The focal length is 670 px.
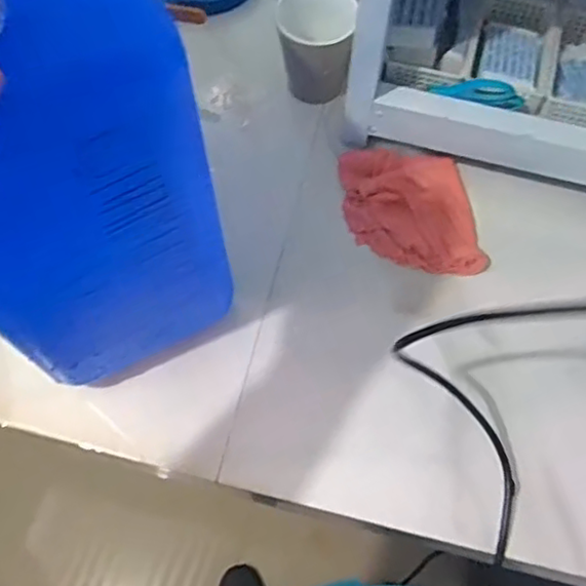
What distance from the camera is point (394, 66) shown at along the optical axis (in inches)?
23.98

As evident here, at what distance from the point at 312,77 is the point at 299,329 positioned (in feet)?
0.830

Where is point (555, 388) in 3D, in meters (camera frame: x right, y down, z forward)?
(0.232, 0.080, 0.591)

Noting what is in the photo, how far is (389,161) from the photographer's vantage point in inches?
25.19

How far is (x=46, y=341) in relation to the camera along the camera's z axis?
18.32 inches

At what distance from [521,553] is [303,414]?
0.204 meters

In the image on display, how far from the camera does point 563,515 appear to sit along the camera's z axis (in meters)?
0.558

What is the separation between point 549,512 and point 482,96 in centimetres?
35.7

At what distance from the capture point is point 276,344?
1.988 feet

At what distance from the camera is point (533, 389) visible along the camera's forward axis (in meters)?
0.589

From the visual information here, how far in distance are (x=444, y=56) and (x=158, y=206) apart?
35.4 cm

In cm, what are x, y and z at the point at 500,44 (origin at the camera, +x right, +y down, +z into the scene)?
(20.5, -24.6, 63.4)

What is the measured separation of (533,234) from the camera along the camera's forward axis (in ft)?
2.250

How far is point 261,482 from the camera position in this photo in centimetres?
55.8

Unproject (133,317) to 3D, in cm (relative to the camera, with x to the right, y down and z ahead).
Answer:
(-11.3, 1.5, 48.8)

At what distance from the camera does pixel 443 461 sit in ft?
1.917
